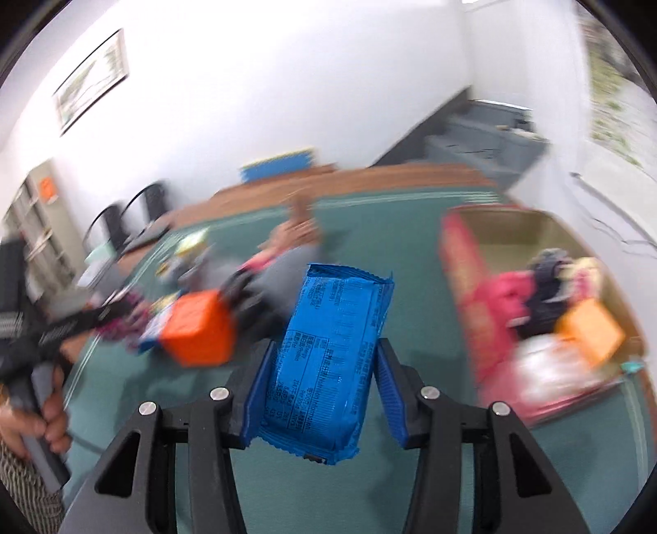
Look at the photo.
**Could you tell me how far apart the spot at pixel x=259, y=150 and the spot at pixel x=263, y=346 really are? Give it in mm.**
Estimated: 2012 mm.

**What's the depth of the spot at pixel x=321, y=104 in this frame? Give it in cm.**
The camera is 153.1 cm from the spot at pixel x=321, y=104.

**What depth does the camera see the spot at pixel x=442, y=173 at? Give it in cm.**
It's roughly 52.7 cm from the lens.

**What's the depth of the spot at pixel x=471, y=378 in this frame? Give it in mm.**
170 mm, roughly.

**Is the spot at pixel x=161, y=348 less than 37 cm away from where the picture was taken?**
yes

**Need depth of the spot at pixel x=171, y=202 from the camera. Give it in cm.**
The depth is 195.2 cm.

